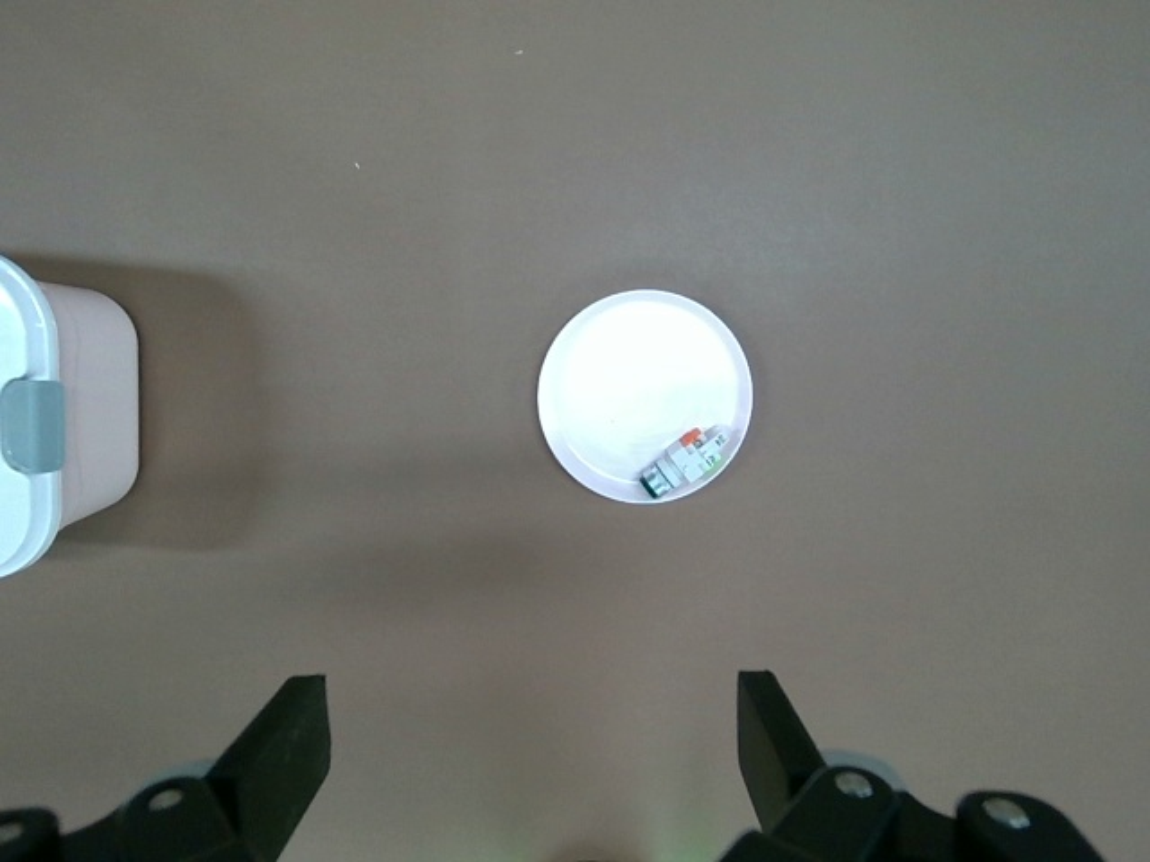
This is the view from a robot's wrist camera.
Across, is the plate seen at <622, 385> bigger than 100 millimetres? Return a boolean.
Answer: True
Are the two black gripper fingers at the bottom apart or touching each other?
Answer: Apart
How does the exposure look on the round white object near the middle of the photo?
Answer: It is overexposed, with much of its surface washed out to pure white.
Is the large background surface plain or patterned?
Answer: Plain
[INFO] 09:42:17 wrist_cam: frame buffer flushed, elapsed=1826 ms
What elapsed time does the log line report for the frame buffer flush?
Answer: The log line reports an elapsed time of 1826 ms.
